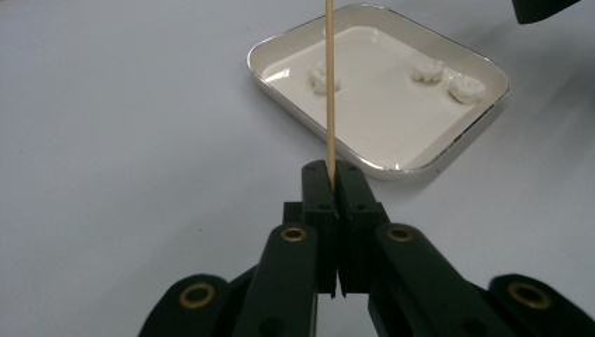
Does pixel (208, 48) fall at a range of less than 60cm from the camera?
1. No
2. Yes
2
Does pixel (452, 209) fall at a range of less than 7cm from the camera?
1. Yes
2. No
2
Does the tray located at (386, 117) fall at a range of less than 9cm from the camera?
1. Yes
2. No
2
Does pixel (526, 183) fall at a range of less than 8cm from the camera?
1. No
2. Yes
1
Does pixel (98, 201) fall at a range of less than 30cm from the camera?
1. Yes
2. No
1
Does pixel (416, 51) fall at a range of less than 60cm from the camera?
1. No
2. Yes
2
